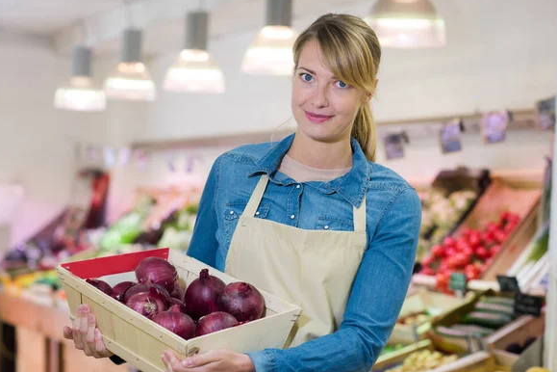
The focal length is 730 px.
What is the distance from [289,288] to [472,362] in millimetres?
1895

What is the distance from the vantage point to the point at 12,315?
664cm

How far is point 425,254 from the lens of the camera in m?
4.77

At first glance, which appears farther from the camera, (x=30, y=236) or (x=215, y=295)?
(x=30, y=236)

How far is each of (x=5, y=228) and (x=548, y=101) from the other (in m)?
5.70

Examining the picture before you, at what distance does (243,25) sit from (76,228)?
3.01 m

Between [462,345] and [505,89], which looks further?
[505,89]

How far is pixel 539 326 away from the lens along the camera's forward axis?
3.57 metres

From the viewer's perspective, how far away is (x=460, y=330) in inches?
146

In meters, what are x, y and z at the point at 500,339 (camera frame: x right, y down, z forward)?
(1.05, 0.73, 3.44)

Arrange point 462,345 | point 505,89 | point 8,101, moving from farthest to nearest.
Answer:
point 8,101 → point 505,89 → point 462,345

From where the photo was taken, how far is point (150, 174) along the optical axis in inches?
316

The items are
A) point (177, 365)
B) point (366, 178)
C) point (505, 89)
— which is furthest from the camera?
point (505, 89)

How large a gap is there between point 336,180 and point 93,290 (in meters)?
0.63

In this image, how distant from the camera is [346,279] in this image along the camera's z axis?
1699mm

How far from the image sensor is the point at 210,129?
7136 mm

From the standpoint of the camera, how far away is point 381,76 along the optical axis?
5.29 m

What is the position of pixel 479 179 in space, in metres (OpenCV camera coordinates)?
(1.29, -0.04, 4.68)

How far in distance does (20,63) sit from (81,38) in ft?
2.64

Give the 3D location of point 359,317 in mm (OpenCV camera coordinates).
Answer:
(180, 293, 1619)

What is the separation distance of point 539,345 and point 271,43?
1.99m

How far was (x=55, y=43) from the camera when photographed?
7793 mm
